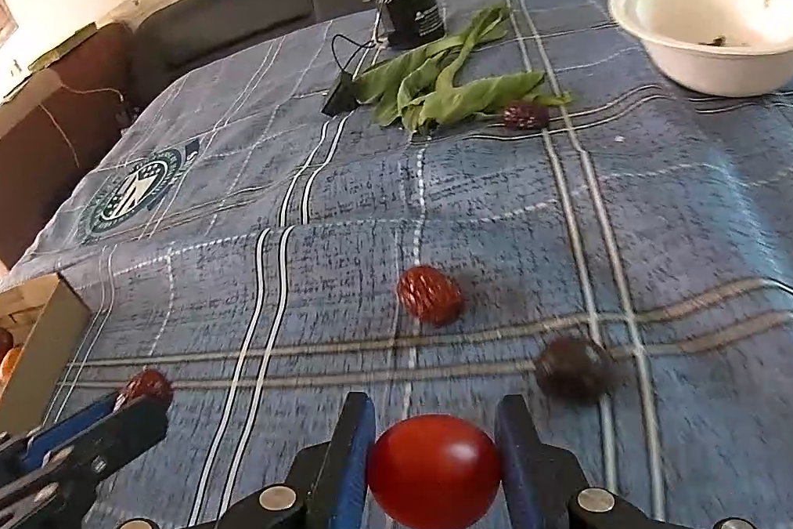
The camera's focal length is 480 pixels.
To reach the white bowl at [765, 12] in this image, which way should the smooth glossy red tomato at [430, 468] go vertically?
up
Does moving the white bowl at [765, 12] to where the smooth glossy red tomato at [430, 468] is mean moving it farther from the camera or closer to the camera?
closer
Would getting the smooth glossy red tomato at [430, 468] to the dark-red fruit at [427, 291] involve moving it closer to the camera or farther from the camera?
farther
Which way does the smooth glossy red tomato at [430, 468] have to go in the picture to reach the dark-red fruit at [427, 291]? Up or down?
up
From the camera's view, to reach the dark-red fruit at [427, 291], which way must the box at [48, 320] travel horizontally?
right
On the screen, to get to the white bowl at [765, 12], which vertical direction does the box at [48, 320] need to take?
up
Considering only width, is the dark-red fruit at [427, 291] too wide to pass between fingers opened to 5.8cm?
No.
